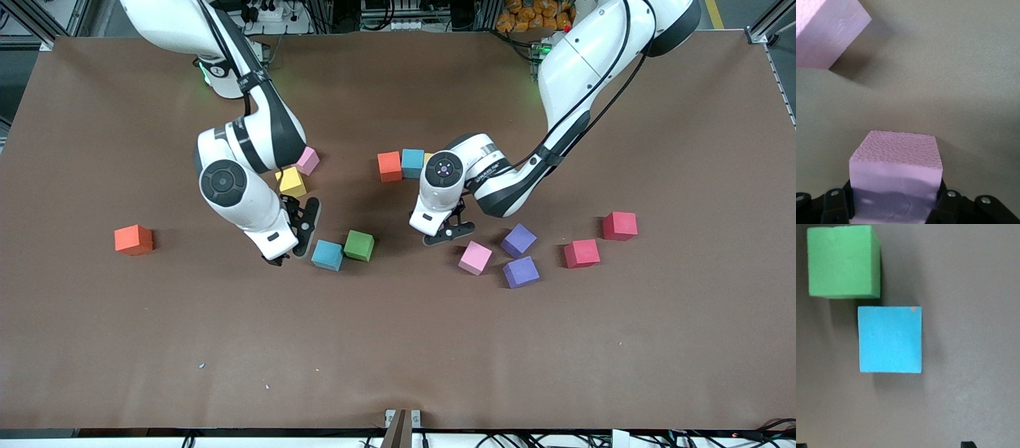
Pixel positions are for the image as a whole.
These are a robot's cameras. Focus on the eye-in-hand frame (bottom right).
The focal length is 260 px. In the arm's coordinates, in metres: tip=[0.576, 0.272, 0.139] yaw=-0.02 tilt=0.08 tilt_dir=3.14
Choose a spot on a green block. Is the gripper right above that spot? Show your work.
Green block: at (843, 260)
Spot straight below the gripper: (901, 387)
Offset right in the image ~ -0.046 m
Offset up in the image ~ 0.134 m
Image right, in the arm's axes = (cos(yaw), sin(yaw)) = (cos(-0.02), sin(-0.02)) = (1.000, -0.020)
Image up, in the arm's axes = (-sin(yaw), cos(yaw)) = (0.020, 1.000)
Move = offset right * image right + offset up * image up = -0.046 * (1.000, -0.020) + 0.134 * (0.020, 1.000) = (-0.043, 0.135) m
New position = tip + move = (0.576, 0.272) + (-0.043, 0.135) = (0.533, 0.407) m
Distance to move = sqrt((-0.043)**2 + 0.135**2) = 0.142 m
Lined up (within 0.02 m)? 0.142 >= 0.02, so no
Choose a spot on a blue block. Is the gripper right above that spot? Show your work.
Blue block: at (890, 338)
Spot straight below the gripper: (901, 387)
Offset right in the image ~ -0.004 m
Offset up in the image ~ 0.062 m
Image right, in the arm's axes = (cos(yaw), sin(yaw)) = (cos(-0.02), sin(-0.02)) = (1.000, -0.020)
Image up, in the arm's axes = (-sin(yaw), cos(yaw)) = (0.020, 1.000)
Move = offset right * image right + offset up * image up = -0.004 * (1.000, -0.020) + 0.062 * (0.020, 1.000) = (-0.003, 0.062) m
New position = tip + move = (0.576, 0.272) + (-0.003, 0.062) = (0.573, 0.334) m
Distance to move = sqrt((-0.003)**2 + 0.062**2) = 0.062 m
Lined up (within 0.02 m)? 0.062 >= 0.02, so no
